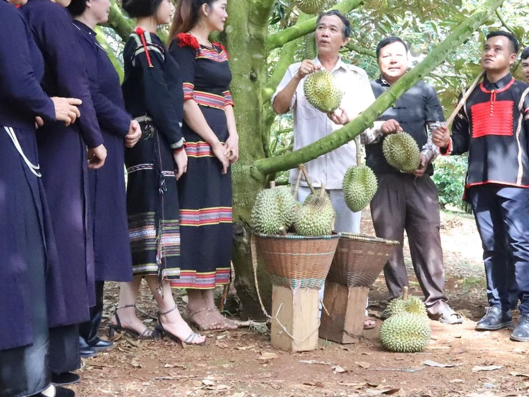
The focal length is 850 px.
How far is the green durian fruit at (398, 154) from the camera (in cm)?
561.3
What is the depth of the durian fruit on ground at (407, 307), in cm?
477.3
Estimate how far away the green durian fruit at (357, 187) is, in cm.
512.1
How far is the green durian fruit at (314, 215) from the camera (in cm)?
457.0
